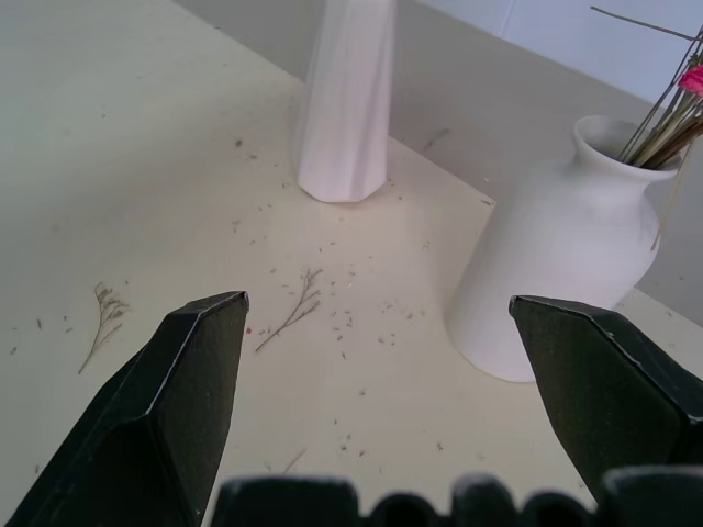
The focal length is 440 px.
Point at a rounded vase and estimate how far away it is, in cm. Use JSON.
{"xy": [549, 265], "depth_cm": 19.3}
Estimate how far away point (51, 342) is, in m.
0.227
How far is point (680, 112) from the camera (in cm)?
15.5
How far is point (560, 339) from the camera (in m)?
0.085
